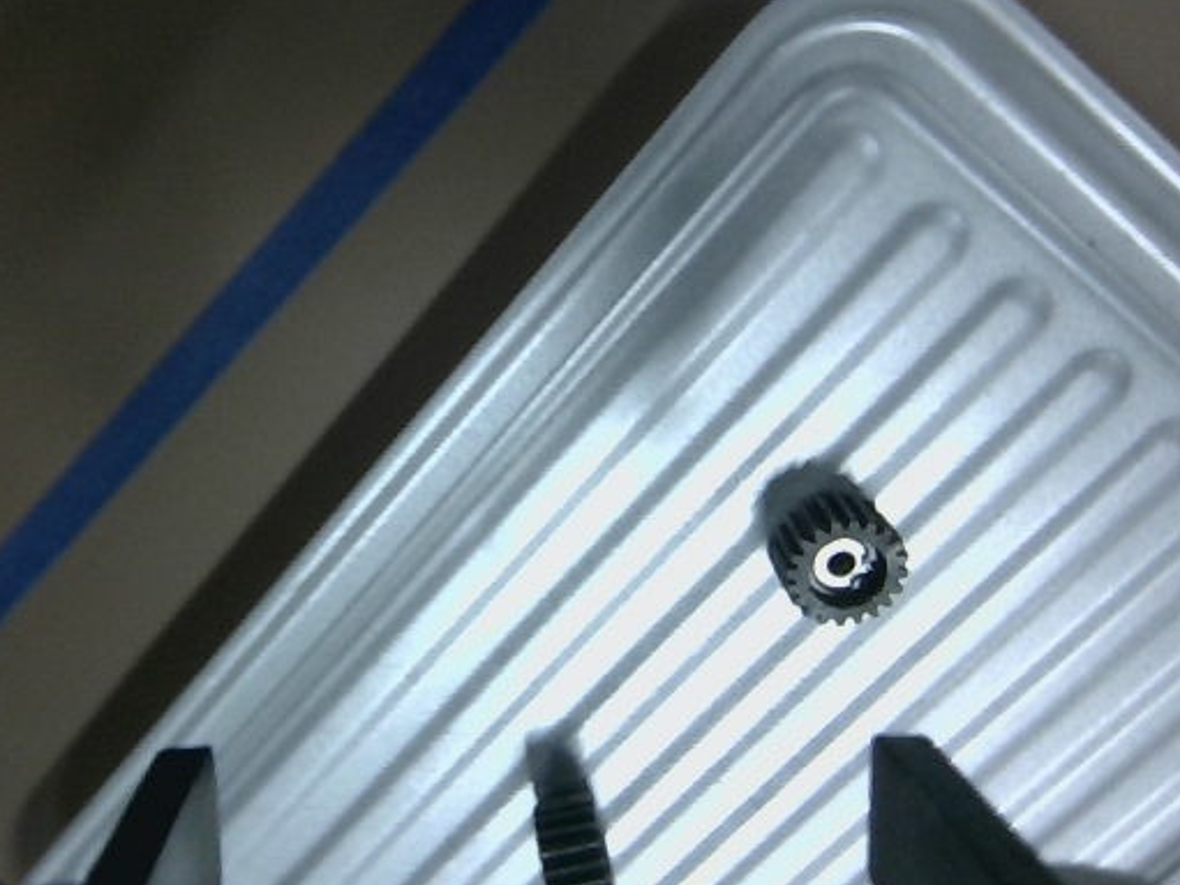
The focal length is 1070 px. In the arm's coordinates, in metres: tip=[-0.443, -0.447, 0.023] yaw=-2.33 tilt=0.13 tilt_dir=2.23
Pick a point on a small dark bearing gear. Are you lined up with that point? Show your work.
Small dark bearing gear: at (834, 564)
Where the gripper would land: (523, 619)
Error right in the picture ≈ 0.056 m
Error up in the picture ≈ 0.013 m
Picture right, in the arm's axes = (cos(yaw), sin(yaw)) = (cos(-2.33), sin(-2.33)) = (-0.688, -0.725)
Picture up, in the arm's axes = (-sin(yaw), cos(yaw)) = (0.725, -0.688)
Move = error right × picture right + error up × picture up = 0.056 × (-0.688, -0.725) + 0.013 × (0.725, -0.688) = (-0.029, -0.050) m
New position = tip + move = (-0.443, -0.447) + (-0.029, -0.050) = (-0.472, -0.497) m
Distance to move = √((-0.029)² + (-0.050)²) = 0.058 m
Lined up (within 0.02 m)? 0.058 ≥ 0.02, so no
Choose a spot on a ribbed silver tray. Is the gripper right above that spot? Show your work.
Ribbed silver tray: at (476, 590)
Where the gripper would land: (523, 619)
Error right in the picture ≈ -0.009 m
Error up in the picture ≈ 0.007 m
Picture right, in the arm's axes = (cos(yaw), sin(yaw)) = (cos(-2.33), sin(-2.33)) = (-0.688, -0.725)
Picture up, in the arm's axes = (-sin(yaw), cos(yaw)) = (0.725, -0.688)
Move = error right × picture right + error up × picture up = -0.009 × (-0.688, -0.725) + 0.007 × (0.725, -0.688) = (0.011, 0.002) m
New position = tip + move = (-0.443, -0.447) + (0.011, 0.002) = (-0.432, -0.445) m
Distance to move = √(0.011² + 0.002²) = 0.011 m
Lined up (within 0.02 m)? 0.011 < 0.02, so yes
